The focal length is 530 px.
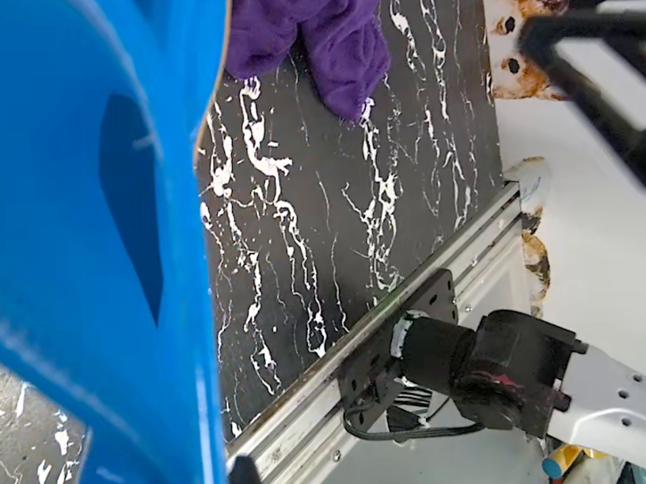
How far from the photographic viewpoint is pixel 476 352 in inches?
19.67

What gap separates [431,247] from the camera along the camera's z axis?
0.61 metres

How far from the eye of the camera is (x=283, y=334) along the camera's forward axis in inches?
17.35

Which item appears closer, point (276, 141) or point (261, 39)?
point (261, 39)

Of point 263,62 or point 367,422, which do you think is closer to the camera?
point 263,62

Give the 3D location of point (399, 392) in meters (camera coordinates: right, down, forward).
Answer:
(0.068, 0.136, 0.566)

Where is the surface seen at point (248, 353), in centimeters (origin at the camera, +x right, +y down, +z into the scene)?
(-6.0, 7.9, 41.4)

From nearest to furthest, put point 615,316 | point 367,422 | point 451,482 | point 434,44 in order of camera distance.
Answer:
point 367,422 → point 434,44 → point 451,482 → point 615,316

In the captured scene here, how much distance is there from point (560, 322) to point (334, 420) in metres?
0.45

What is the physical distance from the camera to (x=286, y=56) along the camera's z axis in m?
0.39

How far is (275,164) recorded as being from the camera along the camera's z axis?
0.41 meters

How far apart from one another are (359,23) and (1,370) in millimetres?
343

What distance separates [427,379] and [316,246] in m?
0.17

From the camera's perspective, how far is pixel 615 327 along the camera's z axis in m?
0.78

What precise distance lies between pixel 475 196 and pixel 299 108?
1.048ft

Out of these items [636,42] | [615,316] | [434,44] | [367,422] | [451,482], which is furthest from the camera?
[615,316]

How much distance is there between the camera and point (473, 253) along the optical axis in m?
0.68

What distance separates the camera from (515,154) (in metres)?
0.74

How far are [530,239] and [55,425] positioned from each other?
2.143 feet

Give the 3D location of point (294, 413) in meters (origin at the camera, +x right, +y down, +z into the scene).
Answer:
(-0.029, 0.132, 0.465)

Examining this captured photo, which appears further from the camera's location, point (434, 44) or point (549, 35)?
point (434, 44)

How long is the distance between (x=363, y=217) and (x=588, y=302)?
0.42 meters

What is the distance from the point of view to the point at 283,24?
1.183ft
